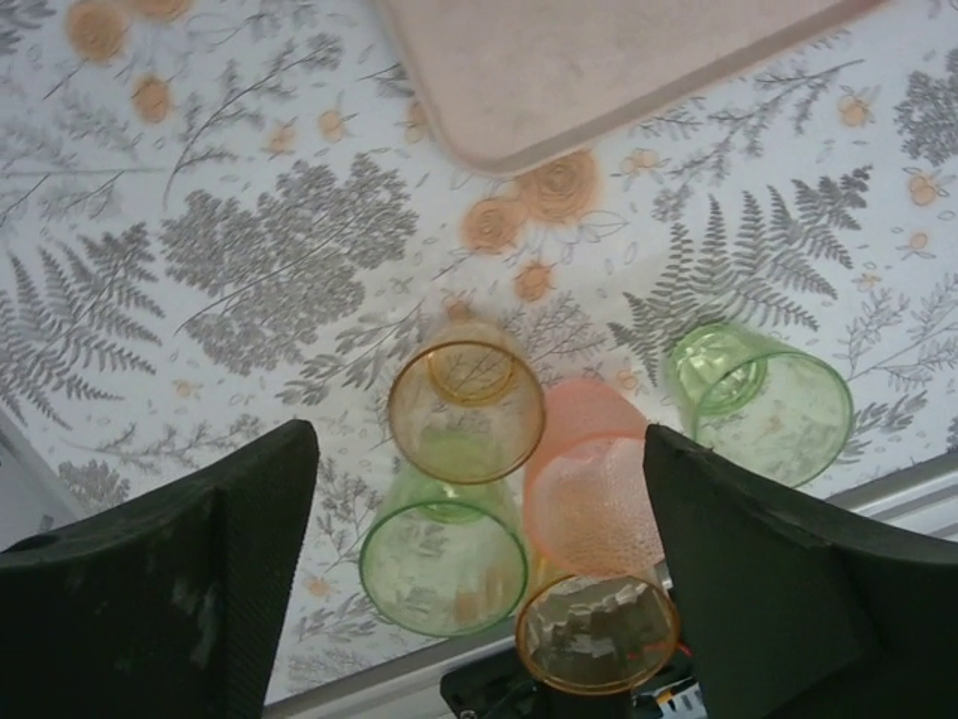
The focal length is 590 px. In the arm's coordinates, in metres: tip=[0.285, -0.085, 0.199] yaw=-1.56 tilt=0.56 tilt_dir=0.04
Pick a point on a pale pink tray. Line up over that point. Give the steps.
Pale pink tray: pixel (520, 81)
Where the gripper would land: (489, 291)
Offset right in the picture ≈ 0.016 m
Offset up in the picture ≈ 0.108 m
Picture right, in the arm's axes = (cos(yaw), sin(yaw)) = (cos(-1.56), sin(-1.56)) = (0.011, -1.000)
Picture up, in the arm's axes = (-sin(yaw), cos(yaw)) = (1.000, 0.011)
Move = offset right * picture right + offset up * picture up = 0.016 * (0.011, -1.000) + 0.108 * (1.000, 0.011) = (0.108, -0.015) m
Goal = tip + move = (0.285, -0.085) + (0.108, -0.015) = (0.393, -0.100) m
Distance to move = sqrt(0.108^2 + (-0.015)^2) = 0.109 m
Lined up before the move (within 0.02 m)? 0.109 >= 0.02, so no
